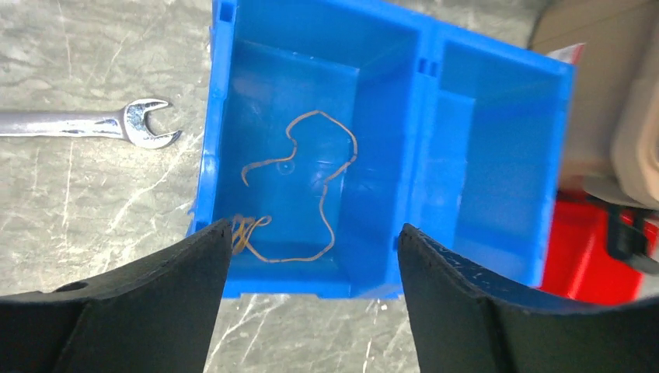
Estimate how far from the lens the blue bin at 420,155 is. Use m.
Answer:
Depth: 0.254 metres.
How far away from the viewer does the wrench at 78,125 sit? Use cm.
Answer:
Around 27.2 centimetres.
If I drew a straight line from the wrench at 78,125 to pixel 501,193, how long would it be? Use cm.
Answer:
About 39.7 centimetres.
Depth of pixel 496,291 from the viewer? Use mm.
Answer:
Somewhere near 75 millimetres.
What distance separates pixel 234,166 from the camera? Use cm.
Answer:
It's roughly 31.5 centimetres from the lens.
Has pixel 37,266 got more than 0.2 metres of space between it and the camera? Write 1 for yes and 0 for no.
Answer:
1
